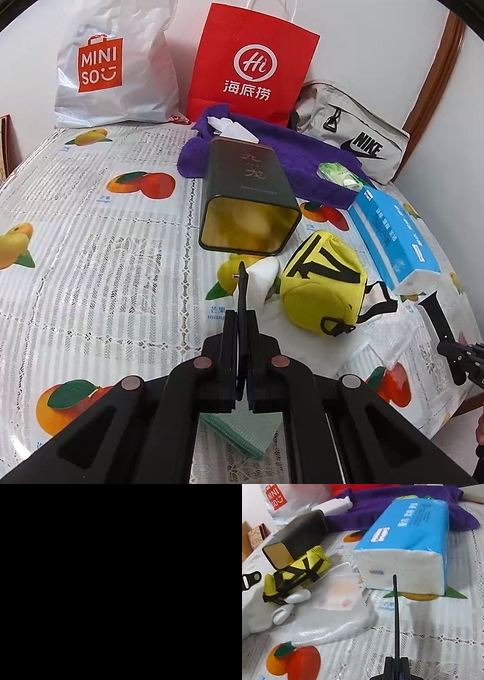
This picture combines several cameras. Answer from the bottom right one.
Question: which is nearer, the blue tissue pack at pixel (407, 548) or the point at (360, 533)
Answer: The blue tissue pack at pixel (407, 548) sits closer.

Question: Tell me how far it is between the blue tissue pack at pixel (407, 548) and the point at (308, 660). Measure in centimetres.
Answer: I get 14.3 centimetres.

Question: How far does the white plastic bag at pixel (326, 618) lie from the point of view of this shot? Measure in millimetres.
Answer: Roughly 190 millimetres.

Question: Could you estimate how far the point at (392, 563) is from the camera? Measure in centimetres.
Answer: 16.2 centimetres, roughly.

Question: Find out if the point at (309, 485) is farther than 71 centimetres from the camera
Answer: No.

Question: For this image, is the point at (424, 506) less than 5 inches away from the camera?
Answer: No.

